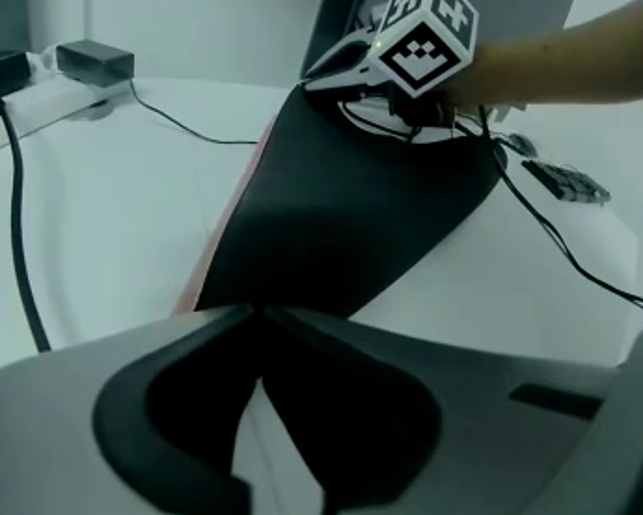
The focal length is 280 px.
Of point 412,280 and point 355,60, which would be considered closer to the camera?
point 412,280

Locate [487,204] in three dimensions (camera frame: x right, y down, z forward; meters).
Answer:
(0.242, -0.064, 0.396)

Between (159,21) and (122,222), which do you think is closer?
(122,222)

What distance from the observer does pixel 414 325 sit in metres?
0.21

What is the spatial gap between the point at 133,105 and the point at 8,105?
14.9 centimetres

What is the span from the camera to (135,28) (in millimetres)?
290

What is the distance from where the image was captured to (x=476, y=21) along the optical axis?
7.49 inches

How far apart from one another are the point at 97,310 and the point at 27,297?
0.135 feet

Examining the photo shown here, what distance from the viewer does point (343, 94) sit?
28.5cm

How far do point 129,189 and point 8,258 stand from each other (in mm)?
105

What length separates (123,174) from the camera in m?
0.19

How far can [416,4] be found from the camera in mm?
166

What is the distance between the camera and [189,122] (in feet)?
0.90

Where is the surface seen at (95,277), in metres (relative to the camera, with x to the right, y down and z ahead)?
(-0.134, 0.021, 0.142)

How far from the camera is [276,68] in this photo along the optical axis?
1.576ft

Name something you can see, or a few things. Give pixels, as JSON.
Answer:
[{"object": "black mat", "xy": [342, 198]}]

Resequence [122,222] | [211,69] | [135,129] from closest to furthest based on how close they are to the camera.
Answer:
[122,222] → [135,129] → [211,69]

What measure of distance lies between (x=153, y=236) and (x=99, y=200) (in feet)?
0.19
